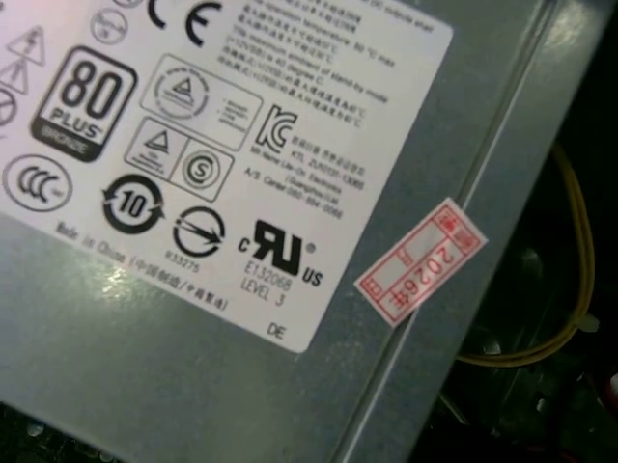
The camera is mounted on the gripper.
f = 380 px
> From the image, estimate how long the red-and-white sticker near column 420, row 261 really is. Answer in m.
0.015 m
> camera to the grey power supply near column 463, row 144 distance pls
Answer in m.
0.045 m
> Range to the red-and-white sticker near column 420, row 261? Answer in m.
0.044 m
